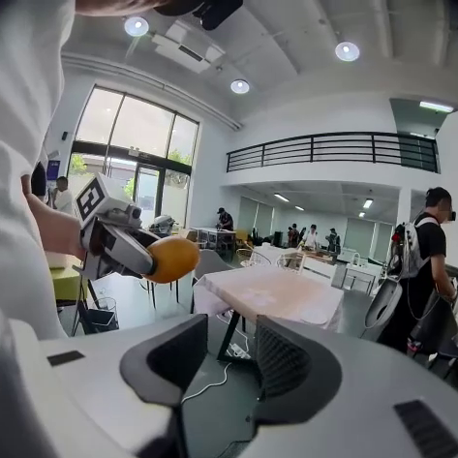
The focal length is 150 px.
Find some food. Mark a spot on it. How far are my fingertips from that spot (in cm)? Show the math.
Where the fingertips would meet: pixel (224, 313), depth ≈ 10.7 cm
Food: pixel (170, 259), depth ≈ 18.5 cm
Forward = object depth − fingertip depth = 18.5 − 10.7 = 7.8 cm
Right of the fingertips ≈ -7.7 cm
Down from the fingertips ≈ -3.4 cm
Straight-line distance = √(forward² + right² + down²) = √(7.8² + (-7.7)² + (-3.4)²) = 11.5 cm
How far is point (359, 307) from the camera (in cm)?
200.9
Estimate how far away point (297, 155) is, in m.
3.459
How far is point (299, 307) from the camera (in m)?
0.638
